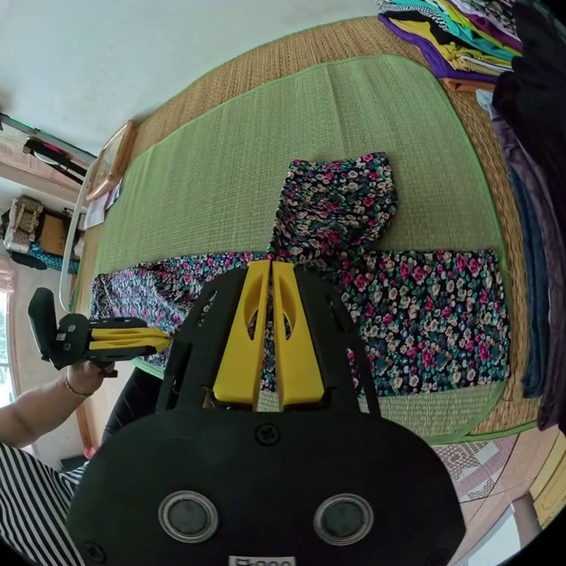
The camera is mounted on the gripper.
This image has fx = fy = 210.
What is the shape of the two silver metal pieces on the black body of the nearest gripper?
The two silver metal pieces are circular.

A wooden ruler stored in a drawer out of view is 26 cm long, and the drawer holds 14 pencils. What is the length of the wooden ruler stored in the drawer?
26 cm

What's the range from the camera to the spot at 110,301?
Along the camera's viewing axis, the spot at 110,301 is 71.4cm out.

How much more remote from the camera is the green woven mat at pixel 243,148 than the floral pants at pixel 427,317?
The depth of the green woven mat at pixel 243,148 exceeds that of the floral pants at pixel 427,317 by 22.3cm.

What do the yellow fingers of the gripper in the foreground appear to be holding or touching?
They appear to be touching a dark fabric garment with a floral print.

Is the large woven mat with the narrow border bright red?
No, the mat is green.

